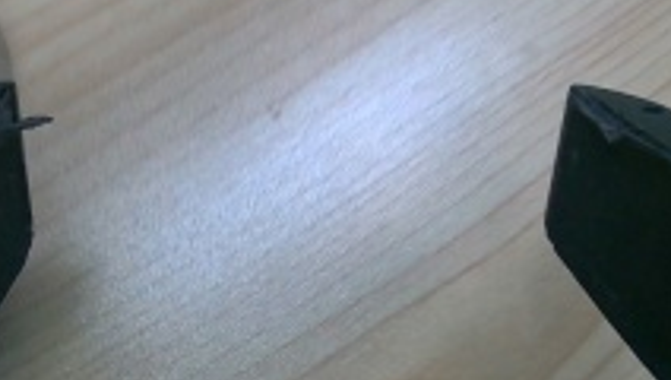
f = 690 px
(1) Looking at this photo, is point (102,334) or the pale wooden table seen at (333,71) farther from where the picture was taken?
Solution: pale wooden table seen at (333,71)
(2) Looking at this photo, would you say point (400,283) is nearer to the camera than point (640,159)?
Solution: No.
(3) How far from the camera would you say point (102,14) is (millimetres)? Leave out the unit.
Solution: 135
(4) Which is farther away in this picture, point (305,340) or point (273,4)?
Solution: point (273,4)
